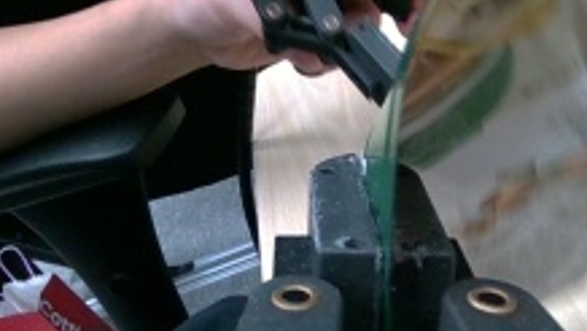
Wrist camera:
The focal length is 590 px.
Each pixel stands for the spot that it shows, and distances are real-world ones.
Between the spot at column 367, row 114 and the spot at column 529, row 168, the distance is 24 centimeters.
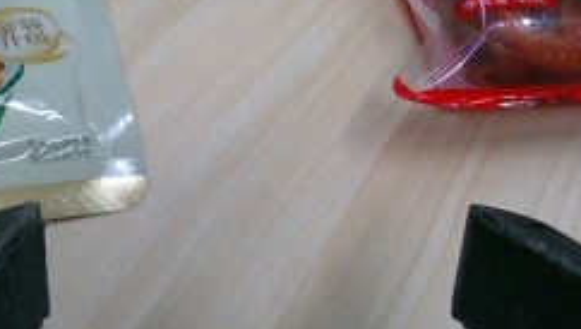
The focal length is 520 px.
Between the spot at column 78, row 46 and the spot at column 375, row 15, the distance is 10 centimeters.
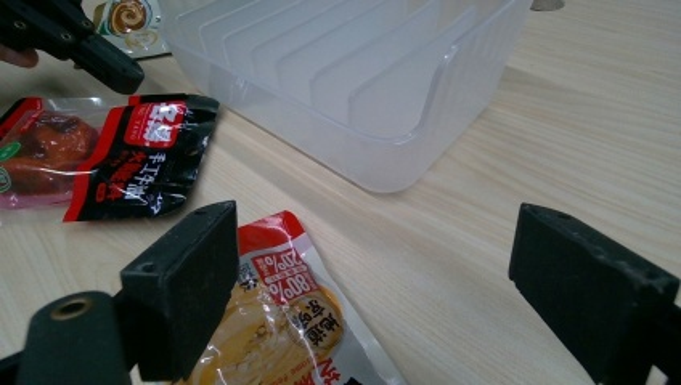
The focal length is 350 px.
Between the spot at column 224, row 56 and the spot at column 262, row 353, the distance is 18 centimeters.
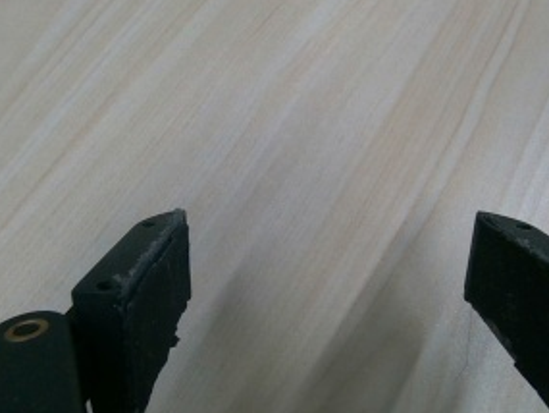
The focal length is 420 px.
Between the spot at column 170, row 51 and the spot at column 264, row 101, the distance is 4 centimeters.
